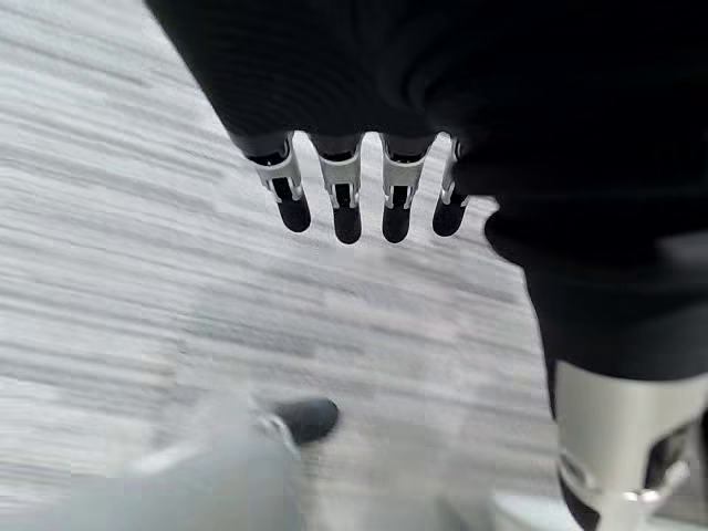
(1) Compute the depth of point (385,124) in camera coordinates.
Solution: 3 inches.
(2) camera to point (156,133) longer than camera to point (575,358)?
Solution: Yes.
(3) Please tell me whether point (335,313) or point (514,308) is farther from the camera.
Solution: Point (514,308).
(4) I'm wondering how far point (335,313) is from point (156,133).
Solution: 17 inches.
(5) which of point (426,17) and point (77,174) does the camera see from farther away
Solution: Point (77,174).
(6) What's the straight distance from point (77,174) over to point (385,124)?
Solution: 27 inches.
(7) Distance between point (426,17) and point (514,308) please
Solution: 28 inches.
